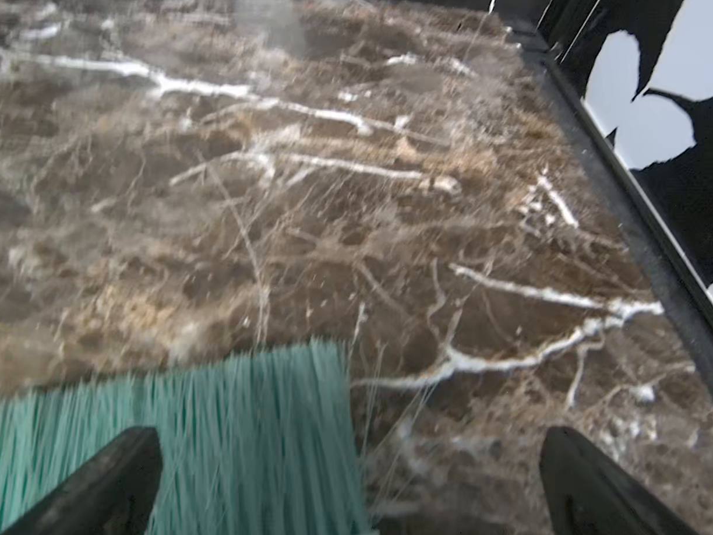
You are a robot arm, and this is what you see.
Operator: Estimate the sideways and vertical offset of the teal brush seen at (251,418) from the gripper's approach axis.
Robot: 0.037 m left, then 0.044 m down.
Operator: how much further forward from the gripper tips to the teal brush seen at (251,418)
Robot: 0.040 m.
